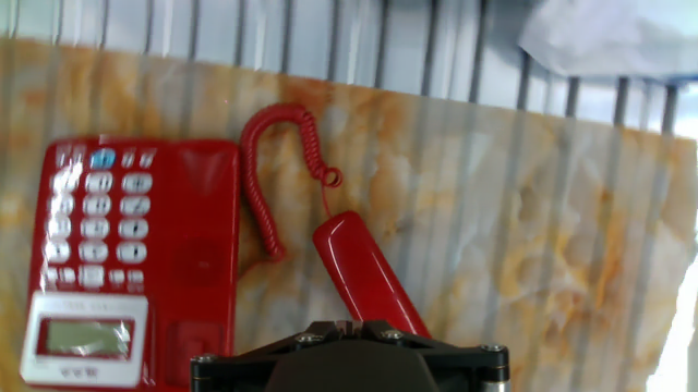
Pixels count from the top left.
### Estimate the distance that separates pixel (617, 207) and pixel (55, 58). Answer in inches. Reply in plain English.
Pixel (617, 207) and pixel (55, 58) sit about 20in from each other.

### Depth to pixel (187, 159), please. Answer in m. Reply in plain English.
Along the camera's viewing axis, pixel (187, 159) is 0.40m out.

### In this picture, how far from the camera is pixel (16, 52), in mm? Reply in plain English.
Pixel (16, 52) appears at a camera distance of 428mm.

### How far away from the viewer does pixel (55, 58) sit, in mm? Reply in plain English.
The range from the camera to pixel (55, 58) is 427mm.

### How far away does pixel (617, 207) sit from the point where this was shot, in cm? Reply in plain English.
Relative to the camera, pixel (617, 207) sits at a depth of 41cm.

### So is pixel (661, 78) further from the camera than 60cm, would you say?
No.

